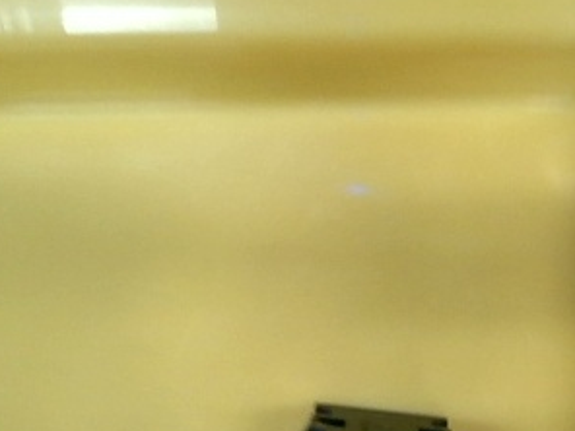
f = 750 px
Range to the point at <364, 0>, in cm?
14.7
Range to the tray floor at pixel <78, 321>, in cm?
18.5
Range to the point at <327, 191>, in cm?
17.5
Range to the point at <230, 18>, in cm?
15.1
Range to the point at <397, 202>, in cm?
17.3
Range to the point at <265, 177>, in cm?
17.6
